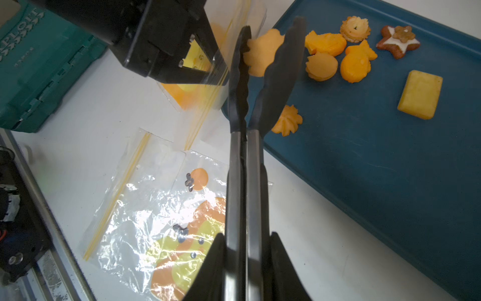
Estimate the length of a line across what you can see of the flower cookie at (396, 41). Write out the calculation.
Actual span ~ 4.7 cm
Opposite edges: (387, 25), (404, 55)
Span in pixels = sqrt((404 - 387)**2 + (55 - 25)**2) = 34 px
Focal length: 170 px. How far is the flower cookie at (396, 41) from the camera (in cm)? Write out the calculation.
Depth = focal length * actual span / span in pixels = 170 * 4.7 / 34 = 23.5 cm
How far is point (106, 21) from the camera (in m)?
0.115
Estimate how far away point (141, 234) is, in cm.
22.6
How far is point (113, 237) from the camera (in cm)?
23.2
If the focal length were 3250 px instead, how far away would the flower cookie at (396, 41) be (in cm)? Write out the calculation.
Depth = focal length * actual span / span in pixels = 3250 * 4.7 / 34 = 449.3 cm
